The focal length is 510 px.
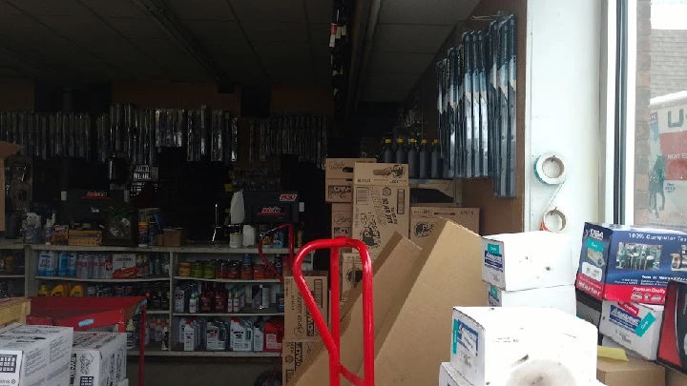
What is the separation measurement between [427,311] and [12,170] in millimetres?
6406

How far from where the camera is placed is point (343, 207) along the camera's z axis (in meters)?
3.91

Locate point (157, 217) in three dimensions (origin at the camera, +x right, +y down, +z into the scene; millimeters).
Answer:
(-1891, 253, 5238)

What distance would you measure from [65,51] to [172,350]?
335cm

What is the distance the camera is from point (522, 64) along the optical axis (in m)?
2.38

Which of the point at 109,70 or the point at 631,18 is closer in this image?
the point at 631,18

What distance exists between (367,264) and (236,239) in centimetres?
361

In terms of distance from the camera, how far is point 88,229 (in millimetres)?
5137

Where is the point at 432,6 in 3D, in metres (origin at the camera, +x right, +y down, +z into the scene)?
(0.53, -1.11, 3.06)

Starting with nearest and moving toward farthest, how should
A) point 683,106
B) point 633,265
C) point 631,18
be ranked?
1. point 633,265
2. point 683,106
3. point 631,18

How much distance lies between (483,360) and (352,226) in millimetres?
2355

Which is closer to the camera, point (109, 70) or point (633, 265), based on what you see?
point (633, 265)

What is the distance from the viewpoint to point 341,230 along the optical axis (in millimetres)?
3875

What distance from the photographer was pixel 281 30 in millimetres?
4691

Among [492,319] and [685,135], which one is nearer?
[492,319]

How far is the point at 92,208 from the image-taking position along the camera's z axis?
5.19m

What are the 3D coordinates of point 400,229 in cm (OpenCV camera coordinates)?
(38, 24, 345)

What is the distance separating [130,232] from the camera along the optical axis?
16.5ft

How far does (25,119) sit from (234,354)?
385 centimetres

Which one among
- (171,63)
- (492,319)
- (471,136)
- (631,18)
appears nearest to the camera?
(492,319)

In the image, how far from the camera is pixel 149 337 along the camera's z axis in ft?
16.9

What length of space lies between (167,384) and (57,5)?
3.31 meters

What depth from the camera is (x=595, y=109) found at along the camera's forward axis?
2.38m
